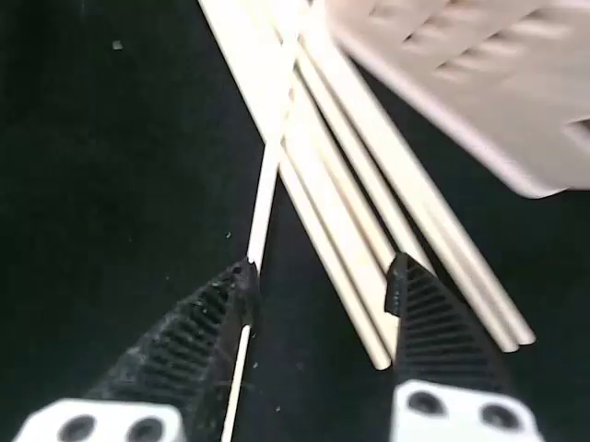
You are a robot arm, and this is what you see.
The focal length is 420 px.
[request] Straight-line distance, the surface at (115, 330) to the surface at (24, 324) (cm)? Digits only.
[reply] 3.6
[request] how far apart the surface at (108, 343) and the surface at (163, 83)
Give it in cm. Digits only.
[reply] 10.9
[request] Is the surface at (108, 343) more distant from the camera than 40 centimetres?
[reply] Nope
[request] Guess how far the surface at (206, 328) is from the lens. Give it in cm. Digits only.
[reply] 10.1
[request] Work out how far the surface at (163, 83) is from the camera's viewpoint. Give it in cm. Digits only.
[reply] 16.8
